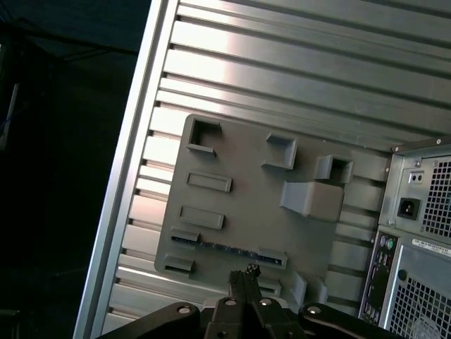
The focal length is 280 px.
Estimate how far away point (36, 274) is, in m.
1.147
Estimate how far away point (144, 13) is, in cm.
121.2
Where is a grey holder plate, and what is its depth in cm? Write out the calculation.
Position in the image: (226, 222)
Opposite edges: (170, 192), (334, 228)
Size in the image = √((334 - 170)² + (228 - 192)²) = 168 px
Real size ≈ 21.6 cm
Distance from the camera = focal length · real size / size in the image = 280 · 21.6 / 168 = 36.0 cm
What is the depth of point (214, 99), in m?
0.371
